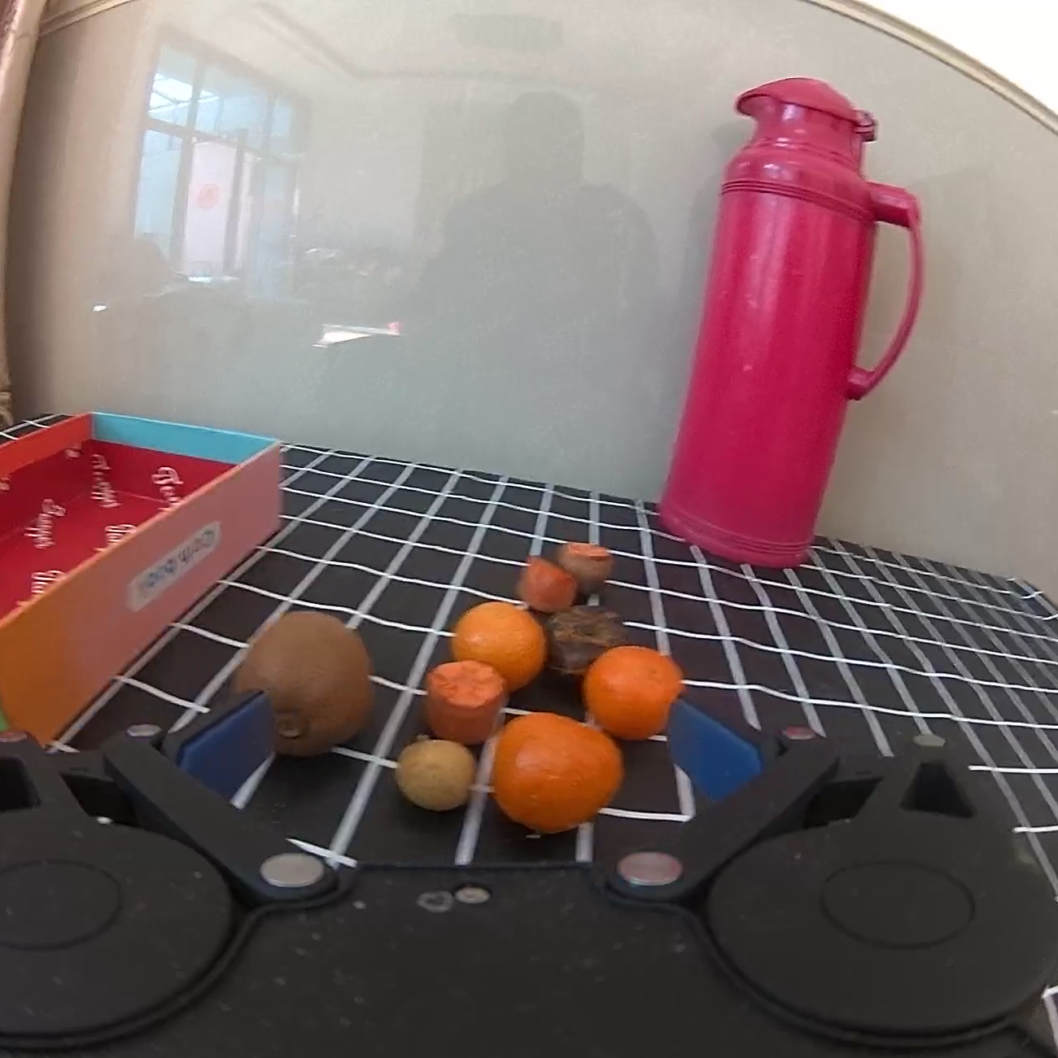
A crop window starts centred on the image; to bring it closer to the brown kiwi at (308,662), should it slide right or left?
left
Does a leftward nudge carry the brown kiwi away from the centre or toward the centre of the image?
away from the centre
